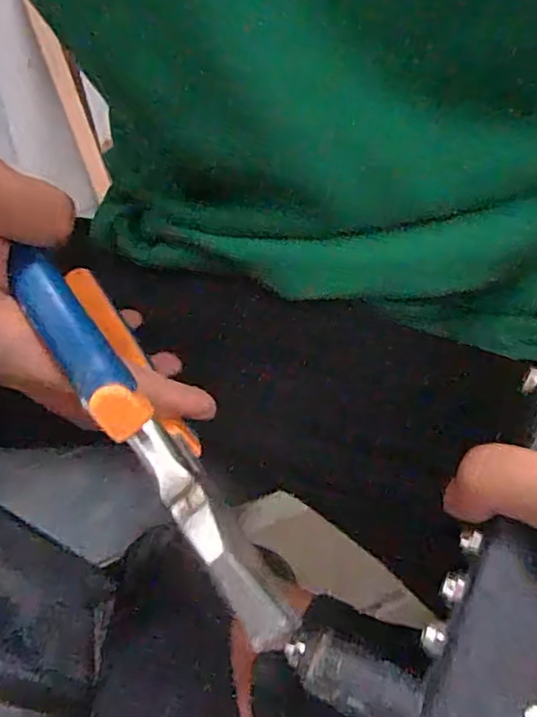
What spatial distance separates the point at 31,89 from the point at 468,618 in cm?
145.1

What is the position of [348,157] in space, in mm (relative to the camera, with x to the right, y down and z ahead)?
(37, -93, 268)

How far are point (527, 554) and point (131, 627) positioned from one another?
23.3 cm

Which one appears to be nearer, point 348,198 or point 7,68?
point 348,198

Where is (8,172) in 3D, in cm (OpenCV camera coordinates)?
(-8.8, -6.3, 19.7)

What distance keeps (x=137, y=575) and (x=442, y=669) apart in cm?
21.4

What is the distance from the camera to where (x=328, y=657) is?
0.569 ft

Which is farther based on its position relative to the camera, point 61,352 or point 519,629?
point 61,352

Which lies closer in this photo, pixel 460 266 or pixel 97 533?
pixel 460 266

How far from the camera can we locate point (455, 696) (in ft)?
0.538

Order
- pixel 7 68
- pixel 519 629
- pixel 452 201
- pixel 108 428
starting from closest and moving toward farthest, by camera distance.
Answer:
pixel 519 629 → pixel 108 428 → pixel 452 201 → pixel 7 68

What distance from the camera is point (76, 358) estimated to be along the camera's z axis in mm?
197

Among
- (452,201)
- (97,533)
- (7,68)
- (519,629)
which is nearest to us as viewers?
(519,629)

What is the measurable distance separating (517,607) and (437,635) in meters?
0.025

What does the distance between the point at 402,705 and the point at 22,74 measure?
4.756 ft

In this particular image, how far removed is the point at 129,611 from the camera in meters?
0.329

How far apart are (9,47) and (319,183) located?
1280mm

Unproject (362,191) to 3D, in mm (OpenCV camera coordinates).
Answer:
(44, -78, 270)

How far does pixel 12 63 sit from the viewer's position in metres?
1.258

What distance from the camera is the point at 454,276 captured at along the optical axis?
10.41 inches

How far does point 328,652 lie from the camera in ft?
0.571

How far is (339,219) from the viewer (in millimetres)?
275

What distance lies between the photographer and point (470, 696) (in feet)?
0.537
